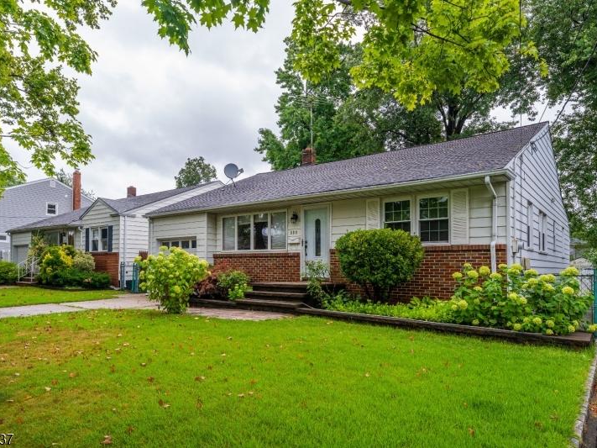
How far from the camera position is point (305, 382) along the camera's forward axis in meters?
4.09

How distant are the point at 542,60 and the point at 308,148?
13607 millimetres

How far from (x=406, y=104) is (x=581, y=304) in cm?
400

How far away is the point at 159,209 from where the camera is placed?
55.4 ft

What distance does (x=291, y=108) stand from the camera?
83.3 feet

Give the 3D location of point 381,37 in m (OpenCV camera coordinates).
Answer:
(0.95, -2.12, 4.65)

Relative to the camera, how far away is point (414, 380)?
418 cm

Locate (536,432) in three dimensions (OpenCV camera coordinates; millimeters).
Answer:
(1753, 1532, 3022)

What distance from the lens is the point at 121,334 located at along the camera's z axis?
6765mm

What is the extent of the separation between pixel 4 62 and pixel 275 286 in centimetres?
788

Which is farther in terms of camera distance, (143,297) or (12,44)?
(143,297)

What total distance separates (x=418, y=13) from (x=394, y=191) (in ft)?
20.1

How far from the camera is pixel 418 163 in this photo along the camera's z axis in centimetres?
1116

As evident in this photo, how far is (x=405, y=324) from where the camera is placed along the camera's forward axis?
737cm

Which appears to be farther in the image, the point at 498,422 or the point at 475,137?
the point at 475,137

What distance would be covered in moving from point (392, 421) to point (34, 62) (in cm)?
1066

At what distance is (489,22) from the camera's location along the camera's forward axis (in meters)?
4.54

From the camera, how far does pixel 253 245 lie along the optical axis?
42.6 feet

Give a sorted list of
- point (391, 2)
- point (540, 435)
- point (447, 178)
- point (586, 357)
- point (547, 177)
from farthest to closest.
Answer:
point (547, 177) → point (447, 178) → point (586, 357) → point (391, 2) → point (540, 435)

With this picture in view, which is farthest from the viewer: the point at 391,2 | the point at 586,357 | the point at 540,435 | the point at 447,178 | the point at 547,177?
the point at 547,177

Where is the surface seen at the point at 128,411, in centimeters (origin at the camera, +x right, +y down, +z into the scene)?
(-140, 155, 335)

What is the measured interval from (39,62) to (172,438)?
9.69m
